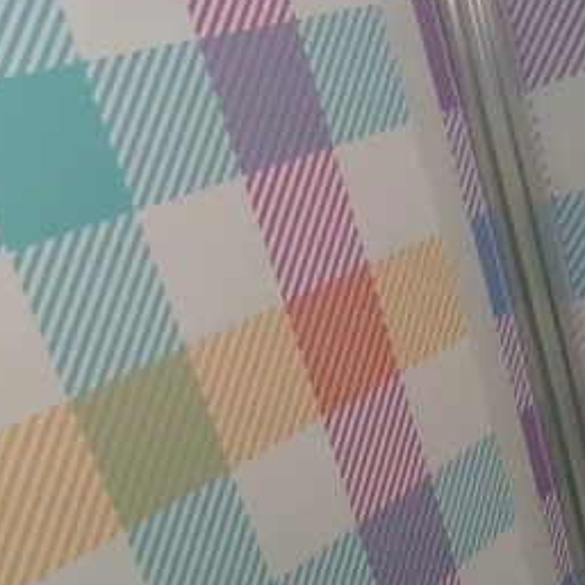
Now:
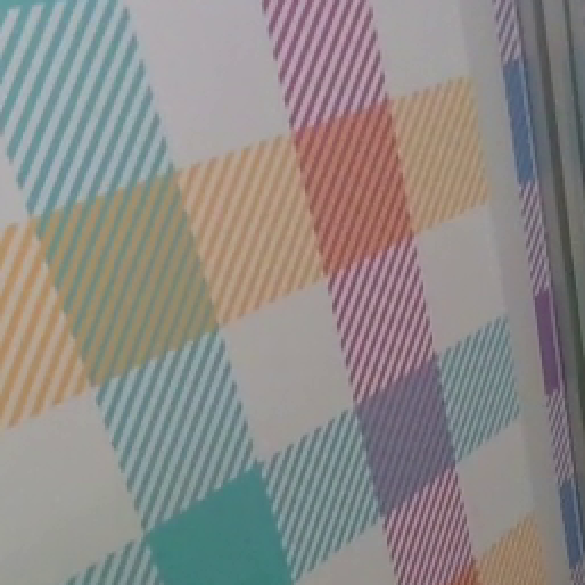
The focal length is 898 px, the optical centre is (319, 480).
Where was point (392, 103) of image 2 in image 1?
[372, 266]
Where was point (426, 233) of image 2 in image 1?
[412, 370]
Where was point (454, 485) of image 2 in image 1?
out of view
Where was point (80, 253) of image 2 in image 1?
[110, 422]
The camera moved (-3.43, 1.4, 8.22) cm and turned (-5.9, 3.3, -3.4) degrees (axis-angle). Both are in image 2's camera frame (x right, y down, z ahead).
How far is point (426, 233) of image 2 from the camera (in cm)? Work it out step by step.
Same point in image 1: (412, 370)
Lens distortion: small
With the camera's turn undone = (412, 370) rotated by (5.9, -3.3, 3.4) degrees = (370, 280)
Parallax in x = 370 - 426 = -56 px
Pixels from centre = 370 - 319 = 51 px
Depth = (focal length * move right - pixels from centre * move ahead) / parallax = (898 * (-3.43) - 51 * 8.22) / (-56) = (-3080.14 - 419.22) / (-56) = -3499.36 / (-56) = 62.5 cm
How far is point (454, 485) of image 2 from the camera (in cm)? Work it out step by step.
Same point in image 1: out of view, so can't triangulate
Depth: about 68.5 cm
